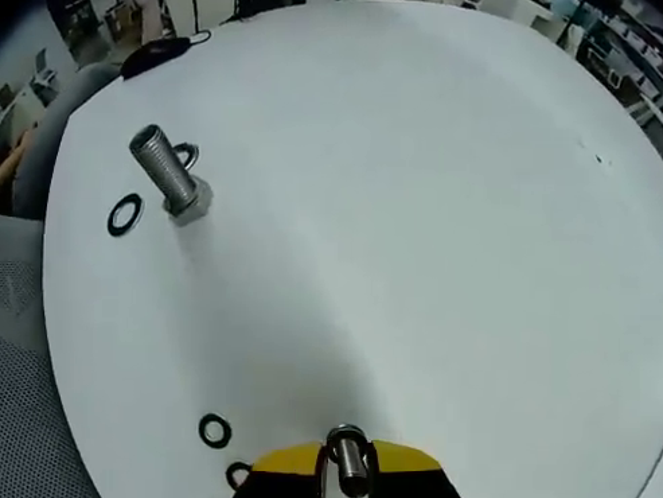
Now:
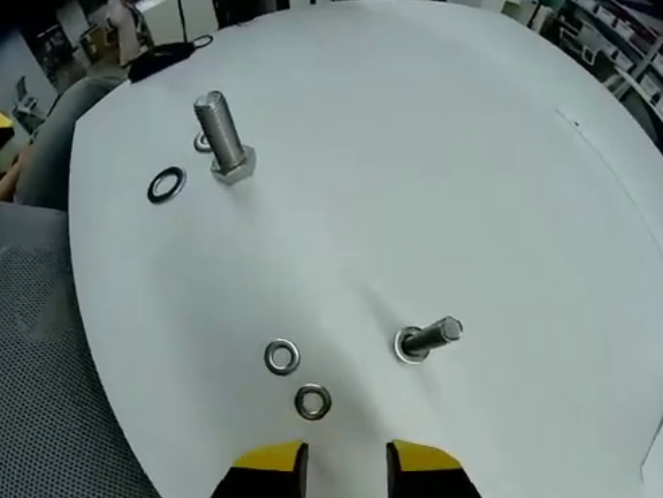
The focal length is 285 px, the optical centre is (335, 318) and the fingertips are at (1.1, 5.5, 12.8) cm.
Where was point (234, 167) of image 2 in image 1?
[183, 208]
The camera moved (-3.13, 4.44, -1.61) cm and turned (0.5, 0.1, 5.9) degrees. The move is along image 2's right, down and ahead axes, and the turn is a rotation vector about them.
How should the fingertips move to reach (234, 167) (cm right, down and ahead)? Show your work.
In image 1: (183, 208)
Lens distortion: too large to triangulate
Depth ~ 16.5 cm
Right of the camera ~ -6.8 cm
Down from the camera ~ -10.3 cm
Offset = (right, down, depth) - fingertips = (-6.8, -10.3, 16.5) - (1.1, 5.5, 12.8) = (-7.9, -15.8, 3.7) cm
Would closing now pinch that exact spot? no
